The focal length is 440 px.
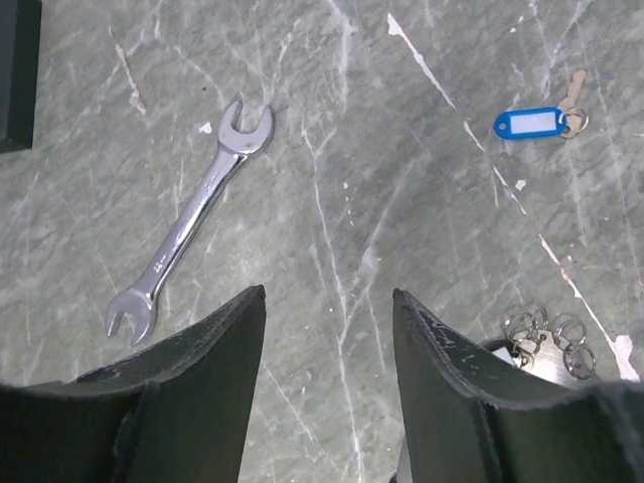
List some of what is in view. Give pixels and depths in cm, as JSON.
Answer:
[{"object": "blue key", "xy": [529, 123], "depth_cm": 30.3}]

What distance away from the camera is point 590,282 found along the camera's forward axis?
281mm

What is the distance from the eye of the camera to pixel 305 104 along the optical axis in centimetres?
35.8

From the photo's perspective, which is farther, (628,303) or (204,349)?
(628,303)

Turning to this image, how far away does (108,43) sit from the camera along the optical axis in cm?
42.5

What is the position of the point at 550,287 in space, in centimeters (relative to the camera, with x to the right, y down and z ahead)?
(15.6, 3.1, 28.7)

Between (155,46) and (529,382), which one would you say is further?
(155,46)

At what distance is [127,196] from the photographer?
1.280 ft

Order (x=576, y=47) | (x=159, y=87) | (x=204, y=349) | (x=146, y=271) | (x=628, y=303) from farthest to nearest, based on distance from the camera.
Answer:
(x=159, y=87)
(x=146, y=271)
(x=576, y=47)
(x=628, y=303)
(x=204, y=349)

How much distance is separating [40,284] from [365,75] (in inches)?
13.32

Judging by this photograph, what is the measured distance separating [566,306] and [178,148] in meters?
0.330

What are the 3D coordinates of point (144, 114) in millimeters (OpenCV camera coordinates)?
(-159, -115, 400)

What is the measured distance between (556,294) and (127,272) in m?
0.338

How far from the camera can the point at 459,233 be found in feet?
1.013

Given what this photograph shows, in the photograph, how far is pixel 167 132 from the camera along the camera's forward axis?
0.390 m

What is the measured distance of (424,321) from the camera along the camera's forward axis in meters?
0.106

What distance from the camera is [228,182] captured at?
365 mm

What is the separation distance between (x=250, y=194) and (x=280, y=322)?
106 millimetres
